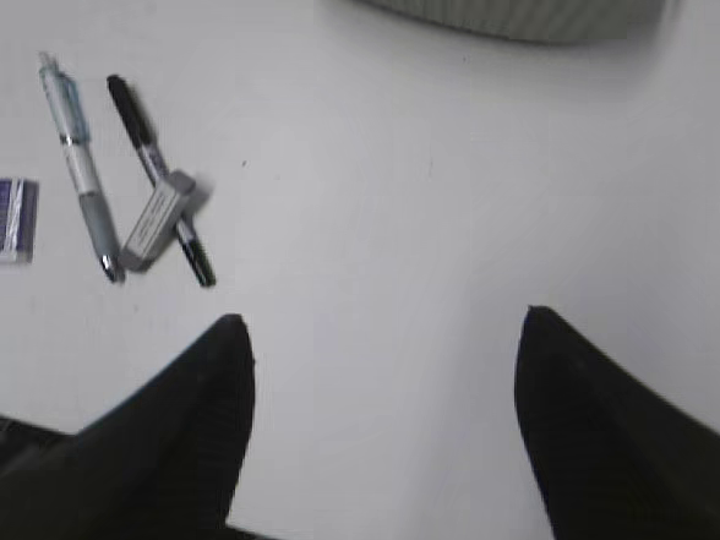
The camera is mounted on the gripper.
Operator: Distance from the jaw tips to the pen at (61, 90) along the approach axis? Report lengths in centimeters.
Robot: 25.1 centimeters or so.
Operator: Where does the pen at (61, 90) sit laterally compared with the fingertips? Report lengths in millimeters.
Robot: For the pen at (61, 90): 181 millimeters to the left.
